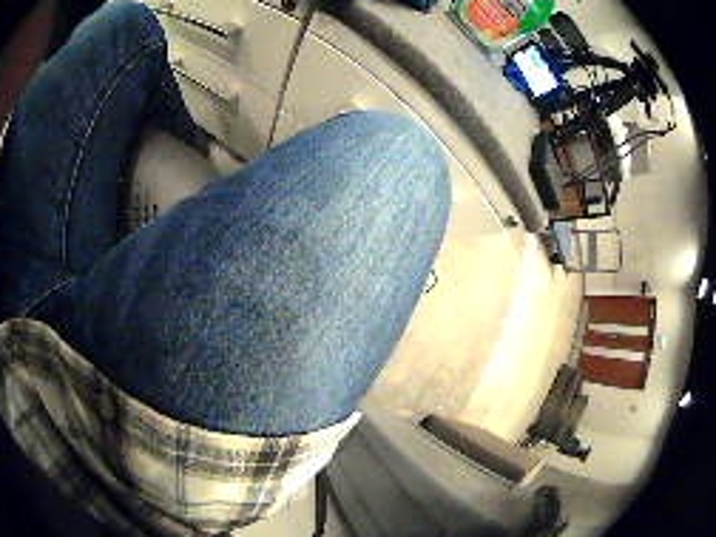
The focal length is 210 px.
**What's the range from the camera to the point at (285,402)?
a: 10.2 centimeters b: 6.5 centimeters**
b

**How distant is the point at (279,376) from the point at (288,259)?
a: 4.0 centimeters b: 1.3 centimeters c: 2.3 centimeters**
a

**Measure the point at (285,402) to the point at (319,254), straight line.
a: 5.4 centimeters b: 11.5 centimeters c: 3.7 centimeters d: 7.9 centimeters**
a

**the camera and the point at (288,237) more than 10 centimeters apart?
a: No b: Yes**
a

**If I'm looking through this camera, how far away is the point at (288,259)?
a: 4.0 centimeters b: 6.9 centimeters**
b

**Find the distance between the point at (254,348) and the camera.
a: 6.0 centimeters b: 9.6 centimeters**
a

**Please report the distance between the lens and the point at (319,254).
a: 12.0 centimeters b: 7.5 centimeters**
b

